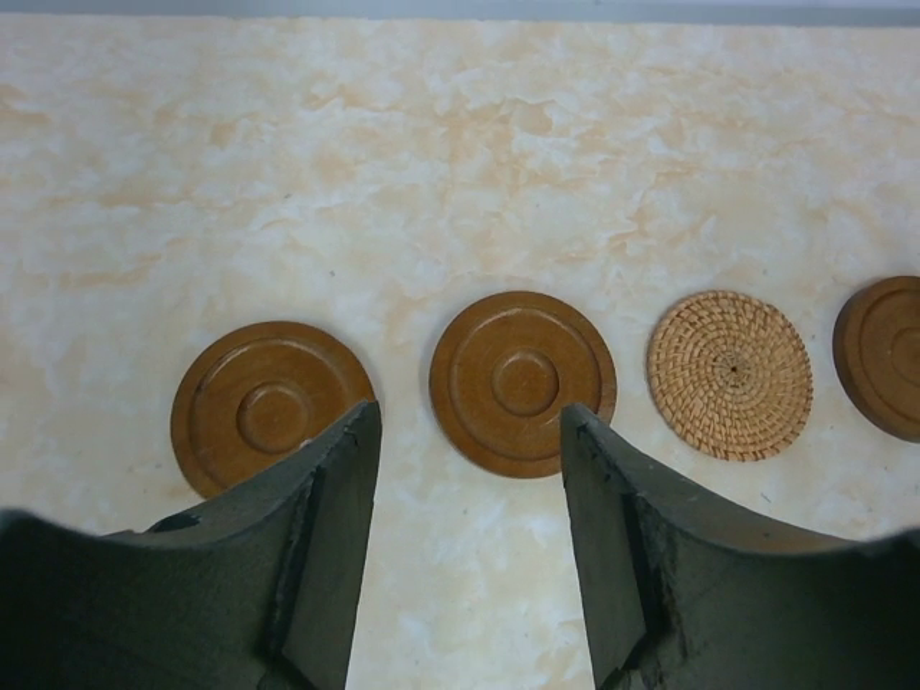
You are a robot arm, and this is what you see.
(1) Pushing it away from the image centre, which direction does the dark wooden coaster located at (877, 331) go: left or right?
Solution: right
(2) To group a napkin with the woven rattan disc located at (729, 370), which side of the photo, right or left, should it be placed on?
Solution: right
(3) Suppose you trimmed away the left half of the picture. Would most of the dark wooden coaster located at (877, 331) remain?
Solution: yes
